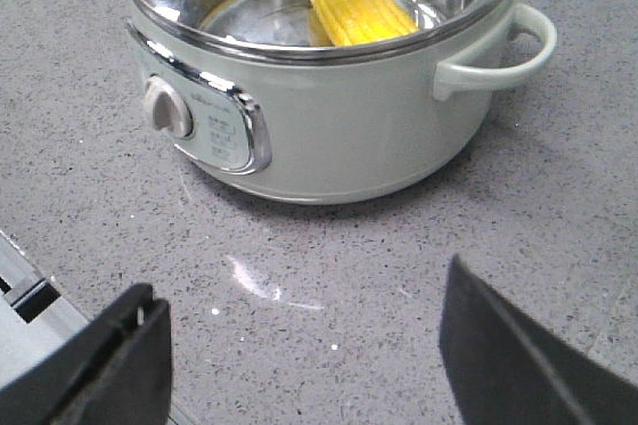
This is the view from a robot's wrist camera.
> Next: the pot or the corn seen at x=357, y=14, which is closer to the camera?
pot
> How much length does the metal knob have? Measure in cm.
3.8
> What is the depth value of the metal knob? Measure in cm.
32.5
